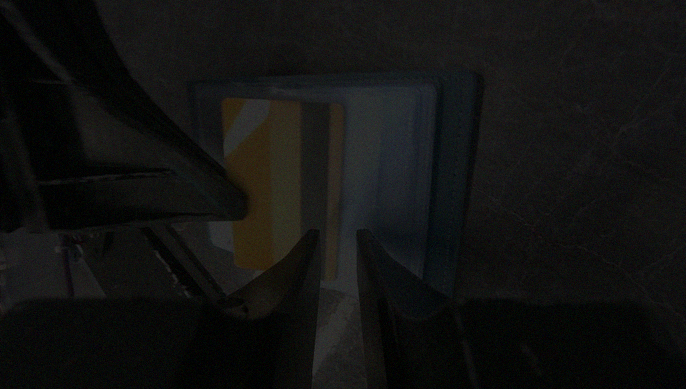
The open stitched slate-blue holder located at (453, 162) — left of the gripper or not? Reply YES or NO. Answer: NO.
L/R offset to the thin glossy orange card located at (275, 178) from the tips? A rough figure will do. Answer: 3cm left.
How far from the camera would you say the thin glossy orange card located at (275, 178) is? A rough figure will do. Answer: 16cm.
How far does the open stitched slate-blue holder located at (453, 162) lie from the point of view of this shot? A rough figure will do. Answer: 13cm.
